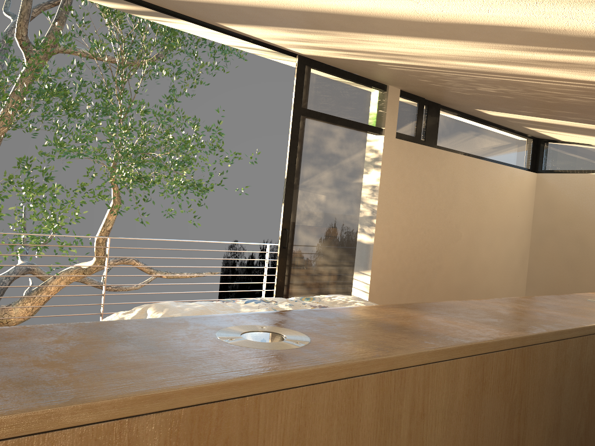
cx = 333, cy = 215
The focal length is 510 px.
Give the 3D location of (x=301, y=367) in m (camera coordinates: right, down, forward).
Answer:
(-0.04, 0.19, 0.63)

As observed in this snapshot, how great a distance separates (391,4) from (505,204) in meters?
4.53

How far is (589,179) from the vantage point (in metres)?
6.42

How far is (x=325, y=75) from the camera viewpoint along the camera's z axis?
4557mm

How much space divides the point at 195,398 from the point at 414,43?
296 cm

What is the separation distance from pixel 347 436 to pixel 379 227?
4.42 meters

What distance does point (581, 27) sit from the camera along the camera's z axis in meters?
2.24

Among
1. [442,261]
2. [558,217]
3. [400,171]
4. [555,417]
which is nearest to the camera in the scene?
[555,417]

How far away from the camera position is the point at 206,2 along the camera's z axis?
3.19 metres

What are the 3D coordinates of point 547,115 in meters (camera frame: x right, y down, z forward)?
(2.05, -0.95, 4.92)

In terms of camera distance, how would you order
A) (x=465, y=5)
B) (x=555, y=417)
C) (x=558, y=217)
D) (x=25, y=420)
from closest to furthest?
(x=25, y=420)
(x=555, y=417)
(x=465, y=5)
(x=558, y=217)

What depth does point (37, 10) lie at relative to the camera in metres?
12.6

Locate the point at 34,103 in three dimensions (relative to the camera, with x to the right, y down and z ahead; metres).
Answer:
(-4.13, -1.55, 7.11)

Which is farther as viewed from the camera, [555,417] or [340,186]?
[340,186]

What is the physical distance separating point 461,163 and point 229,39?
2.92m

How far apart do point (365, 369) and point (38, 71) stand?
7620 millimetres

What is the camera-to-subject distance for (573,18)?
2152 millimetres

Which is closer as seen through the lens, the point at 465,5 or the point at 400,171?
the point at 465,5

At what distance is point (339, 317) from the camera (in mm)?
959

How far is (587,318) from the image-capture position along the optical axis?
4.07ft

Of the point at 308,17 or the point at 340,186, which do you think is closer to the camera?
the point at 308,17

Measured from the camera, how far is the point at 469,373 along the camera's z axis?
2.79 feet

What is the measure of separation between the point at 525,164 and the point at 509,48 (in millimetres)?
4425
